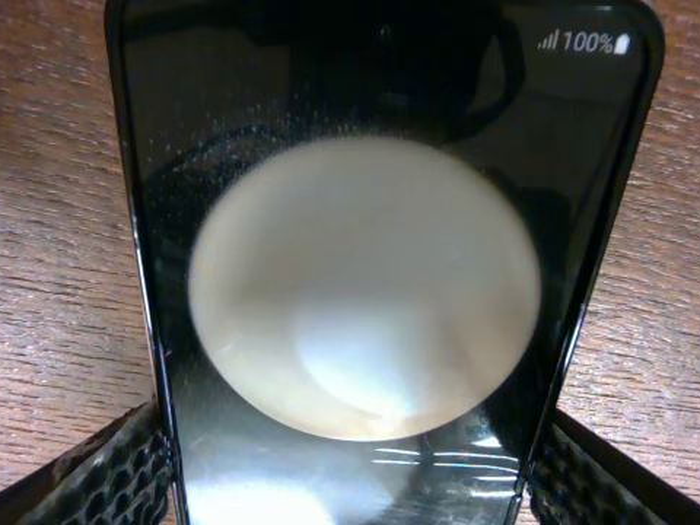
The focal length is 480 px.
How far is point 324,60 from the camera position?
6.0 centimetres

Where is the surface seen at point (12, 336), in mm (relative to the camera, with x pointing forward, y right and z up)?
(92, -65, -14)

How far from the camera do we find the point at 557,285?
2.88 inches

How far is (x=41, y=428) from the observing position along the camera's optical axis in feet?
0.33

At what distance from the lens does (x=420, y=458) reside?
88mm

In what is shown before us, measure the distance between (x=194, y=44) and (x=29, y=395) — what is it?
8.1 cm

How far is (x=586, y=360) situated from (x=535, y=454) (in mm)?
20

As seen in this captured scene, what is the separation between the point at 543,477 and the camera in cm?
9.0

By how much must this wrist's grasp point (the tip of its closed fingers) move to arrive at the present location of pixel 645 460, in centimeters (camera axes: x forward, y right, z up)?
(0.4, 6.3, -0.9)

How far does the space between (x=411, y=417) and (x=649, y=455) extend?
5.7cm

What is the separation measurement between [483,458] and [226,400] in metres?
0.05

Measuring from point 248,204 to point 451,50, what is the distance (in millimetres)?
34

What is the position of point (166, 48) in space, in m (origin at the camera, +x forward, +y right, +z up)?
(0.062, -0.024, 0.028)

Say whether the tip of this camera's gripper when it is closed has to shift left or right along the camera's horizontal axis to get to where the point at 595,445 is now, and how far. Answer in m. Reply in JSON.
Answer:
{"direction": "right", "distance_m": 0.039}

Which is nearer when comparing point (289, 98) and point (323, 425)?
point (289, 98)

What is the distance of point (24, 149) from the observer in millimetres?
77

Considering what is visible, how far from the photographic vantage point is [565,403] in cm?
9.4

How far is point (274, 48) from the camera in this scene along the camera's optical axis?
60 millimetres

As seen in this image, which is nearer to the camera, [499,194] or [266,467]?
[499,194]

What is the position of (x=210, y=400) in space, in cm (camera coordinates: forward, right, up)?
(8.5, -2.5, -2.5)

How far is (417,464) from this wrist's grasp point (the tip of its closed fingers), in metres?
0.01

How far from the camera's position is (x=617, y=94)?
6.1cm
